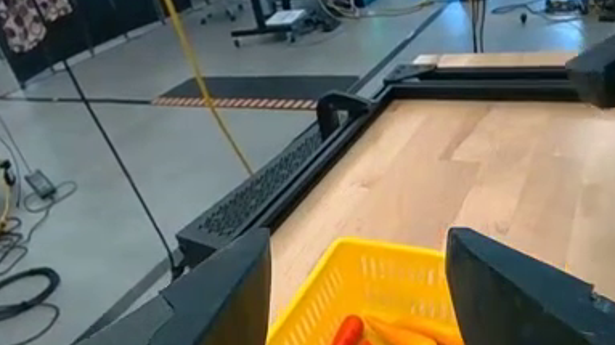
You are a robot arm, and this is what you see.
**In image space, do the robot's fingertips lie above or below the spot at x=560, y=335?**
The robot's fingertips appear above the spot at x=560, y=335 in the frame.

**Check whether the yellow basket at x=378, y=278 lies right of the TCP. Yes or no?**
Yes.

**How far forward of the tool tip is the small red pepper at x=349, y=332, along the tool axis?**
19.4 centimetres more.

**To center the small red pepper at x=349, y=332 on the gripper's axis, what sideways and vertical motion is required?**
Shift 1.4 centimetres to the right and 16.6 centimetres down.

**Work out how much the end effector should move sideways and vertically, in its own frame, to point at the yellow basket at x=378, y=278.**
Aligning the claw with the yellow basket at x=378, y=278 in the gripper's own frame takes 3.5 centimetres to the right and 14.1 centimetres down.

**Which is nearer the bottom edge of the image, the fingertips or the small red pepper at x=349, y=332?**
The small red pepper at x=349, y=332 is nearer the bottom of the image than the fingertips.

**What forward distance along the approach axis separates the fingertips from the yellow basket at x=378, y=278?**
Around 22.2 centimetres to go.

